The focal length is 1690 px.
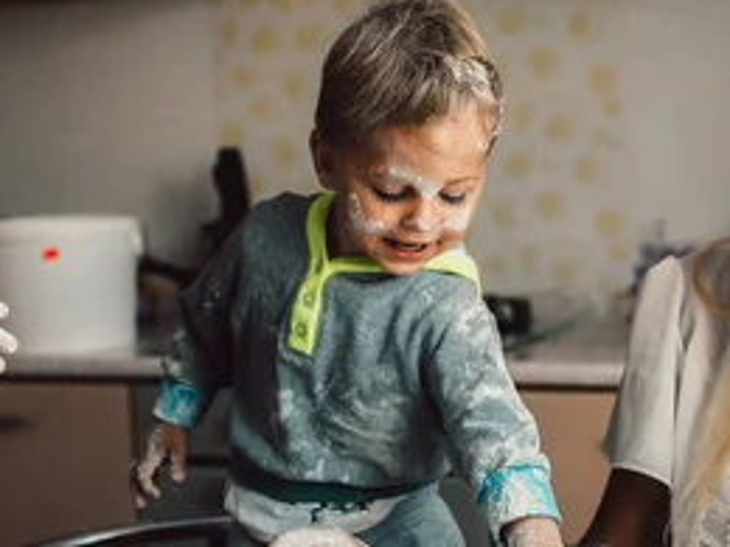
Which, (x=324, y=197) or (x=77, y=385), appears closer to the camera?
(x=324, y=197)

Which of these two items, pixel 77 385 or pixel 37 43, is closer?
pixel 77 385

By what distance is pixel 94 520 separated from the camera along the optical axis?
2.81 metres

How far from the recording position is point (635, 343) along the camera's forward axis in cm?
155

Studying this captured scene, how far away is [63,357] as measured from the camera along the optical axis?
2819 mm

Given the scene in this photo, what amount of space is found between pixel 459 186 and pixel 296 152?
1824 mm

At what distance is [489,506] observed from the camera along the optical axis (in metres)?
1.34

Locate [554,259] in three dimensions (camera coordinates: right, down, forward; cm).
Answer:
(34, -3, 307)

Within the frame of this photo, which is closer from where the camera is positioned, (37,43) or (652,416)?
(652,416)

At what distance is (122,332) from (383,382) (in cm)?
150

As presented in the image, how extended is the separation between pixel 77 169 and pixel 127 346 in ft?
2.19

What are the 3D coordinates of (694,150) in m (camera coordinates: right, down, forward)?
(0.57, -0.22, 2.95)

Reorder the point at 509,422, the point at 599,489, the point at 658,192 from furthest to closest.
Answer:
the point at 658,192
the point at 599,489
the point at 509,422

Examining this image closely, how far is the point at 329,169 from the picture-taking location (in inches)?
59.2

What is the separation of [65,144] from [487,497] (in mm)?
2285

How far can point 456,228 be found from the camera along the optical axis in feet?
4.80

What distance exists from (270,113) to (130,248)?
1.44 feet

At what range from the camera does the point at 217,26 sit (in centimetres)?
330

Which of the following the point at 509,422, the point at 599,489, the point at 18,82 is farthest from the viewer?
the point at 18,82

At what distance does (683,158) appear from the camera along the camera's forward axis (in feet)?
9.72

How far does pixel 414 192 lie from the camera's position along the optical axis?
1.44 metres

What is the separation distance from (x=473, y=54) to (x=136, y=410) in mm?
1465

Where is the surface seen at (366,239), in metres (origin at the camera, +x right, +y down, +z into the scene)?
(0.00, -0.03, 1.48)
